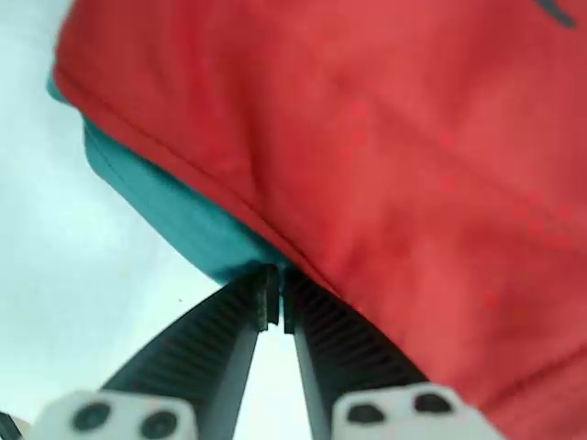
From the camera's viewpoint, the farther of point (546, 194) and point (263, 148) is point (546, 194).
From where the picture was taken, the red shirt at (384, 137) is about 0.172 metres away.
Point (9, 37) is at a depth of 0.156 metres.
Comparing point (14, 405) and point (268, 207), the more distant object is point (14, 405).
The estimated distance from the red shirt at (384, 137) to point (239, 101) is 0.061 metres.
